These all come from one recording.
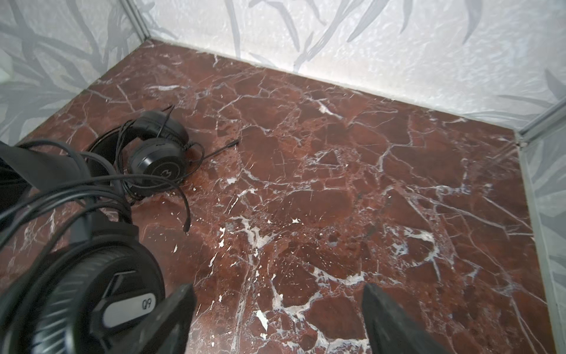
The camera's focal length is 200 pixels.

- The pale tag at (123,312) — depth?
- 12.5 centimetres.
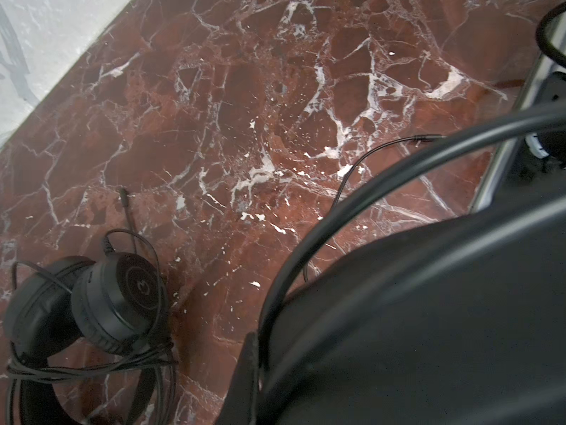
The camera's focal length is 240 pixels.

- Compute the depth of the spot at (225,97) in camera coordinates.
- 39.2 centimetres.
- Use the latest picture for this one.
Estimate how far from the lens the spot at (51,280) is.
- 23.2 centimetres.
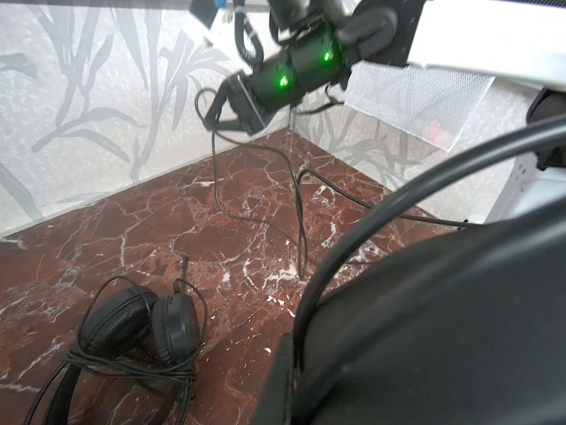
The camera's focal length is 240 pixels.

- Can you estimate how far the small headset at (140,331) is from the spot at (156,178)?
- 42.1 centimetres.
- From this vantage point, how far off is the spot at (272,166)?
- 78.7 centimetres.
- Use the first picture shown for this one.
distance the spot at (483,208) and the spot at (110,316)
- 56.7 centimetres.
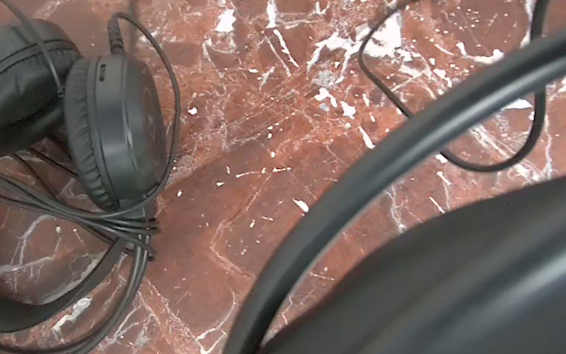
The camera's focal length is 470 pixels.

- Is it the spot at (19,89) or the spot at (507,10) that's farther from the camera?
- The spot at (507,10).
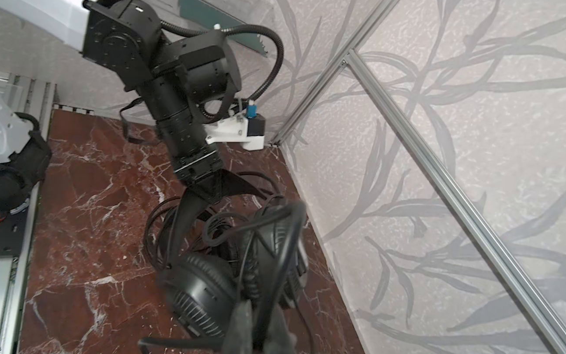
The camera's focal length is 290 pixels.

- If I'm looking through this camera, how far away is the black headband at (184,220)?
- 40.8 centimetres.
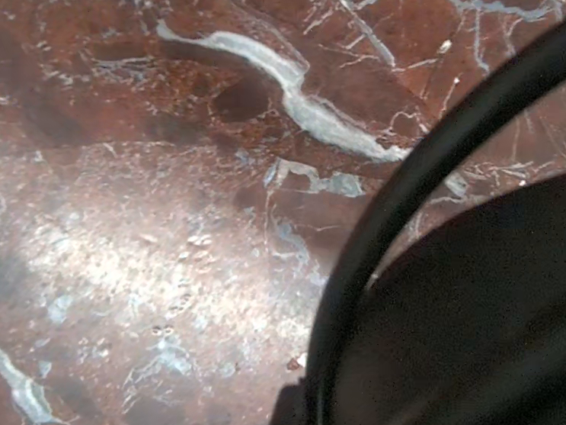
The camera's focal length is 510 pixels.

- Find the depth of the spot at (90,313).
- 17.1 centimetres.
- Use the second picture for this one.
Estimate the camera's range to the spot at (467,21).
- 39.2 centimetres.
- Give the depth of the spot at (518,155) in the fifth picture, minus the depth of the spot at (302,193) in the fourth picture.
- 24.5 centimetres.
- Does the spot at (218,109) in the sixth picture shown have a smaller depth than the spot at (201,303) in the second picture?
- Yes.
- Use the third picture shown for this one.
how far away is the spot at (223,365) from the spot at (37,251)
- 43.6 centimetres.
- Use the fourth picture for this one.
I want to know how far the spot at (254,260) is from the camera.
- 36.9 centimetres.
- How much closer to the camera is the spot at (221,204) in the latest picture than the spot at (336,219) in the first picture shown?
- 21.2 centimetres.
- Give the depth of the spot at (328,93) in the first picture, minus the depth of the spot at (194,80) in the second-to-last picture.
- 20.5 centimetres.
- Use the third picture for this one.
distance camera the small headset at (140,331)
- 38.8 centimetres.
